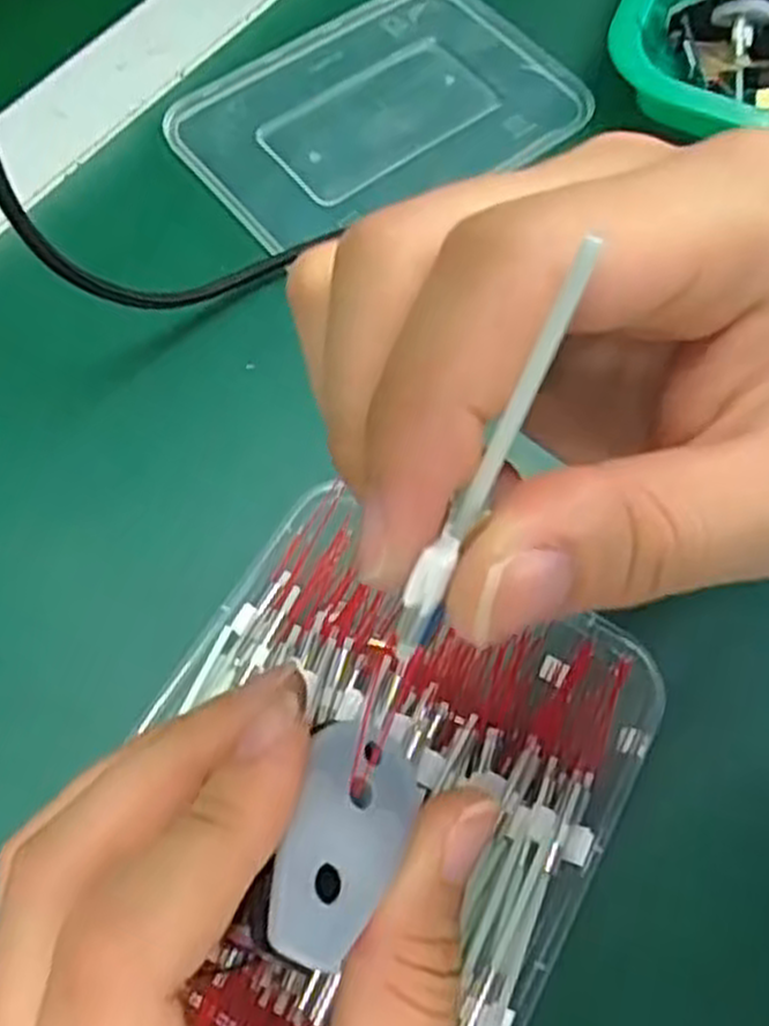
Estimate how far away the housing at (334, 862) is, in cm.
14.1
